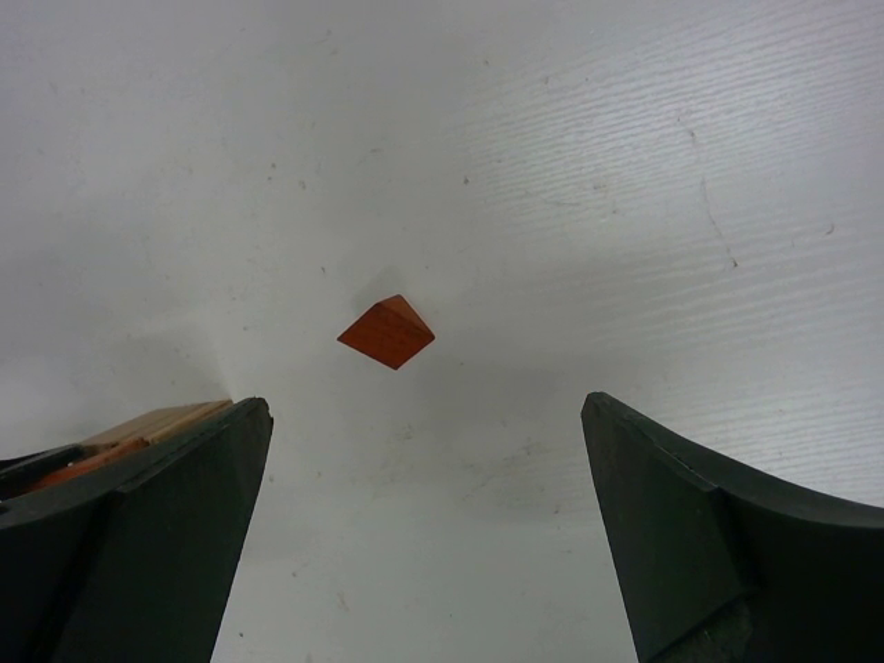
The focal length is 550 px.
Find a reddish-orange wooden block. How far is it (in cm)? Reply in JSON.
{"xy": [391, 332], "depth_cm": 26.4}
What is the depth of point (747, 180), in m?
0.225
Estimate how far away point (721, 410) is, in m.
0.247
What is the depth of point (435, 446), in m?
0.288
